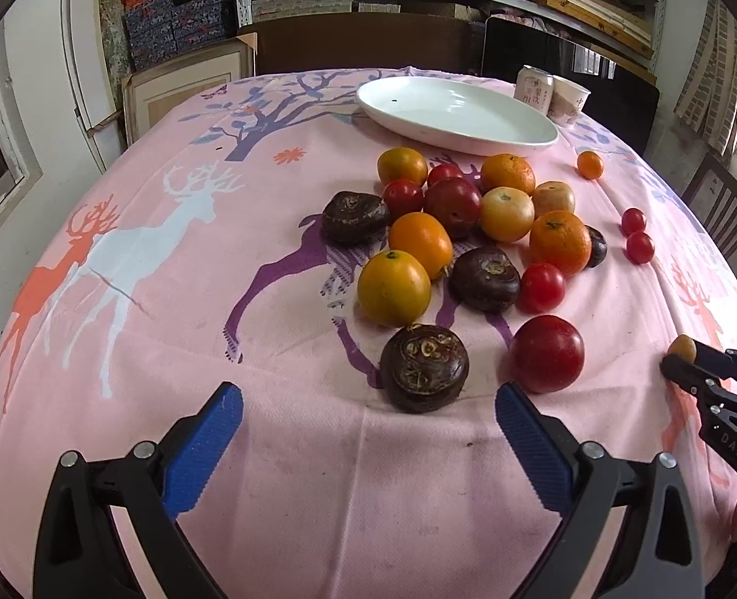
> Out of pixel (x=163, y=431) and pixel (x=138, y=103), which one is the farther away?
pixel (x=138, y=103)
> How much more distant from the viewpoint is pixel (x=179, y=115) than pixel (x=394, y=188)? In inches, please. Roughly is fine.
8
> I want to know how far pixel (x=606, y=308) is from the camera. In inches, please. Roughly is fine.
7
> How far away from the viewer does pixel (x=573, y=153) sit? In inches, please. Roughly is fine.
13
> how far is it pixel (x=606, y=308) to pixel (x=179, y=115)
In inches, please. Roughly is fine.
25
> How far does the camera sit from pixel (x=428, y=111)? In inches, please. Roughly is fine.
14
